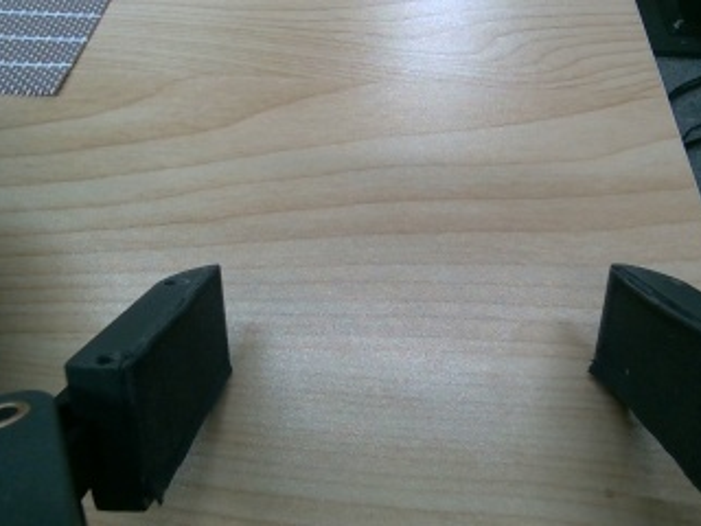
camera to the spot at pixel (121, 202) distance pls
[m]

0.126

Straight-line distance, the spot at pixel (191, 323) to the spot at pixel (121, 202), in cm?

6.5

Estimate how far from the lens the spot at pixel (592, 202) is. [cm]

11.9

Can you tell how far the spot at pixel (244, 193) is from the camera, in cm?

12.5

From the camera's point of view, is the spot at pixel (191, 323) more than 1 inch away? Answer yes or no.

Yes

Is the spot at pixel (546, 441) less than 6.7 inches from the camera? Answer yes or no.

Yes

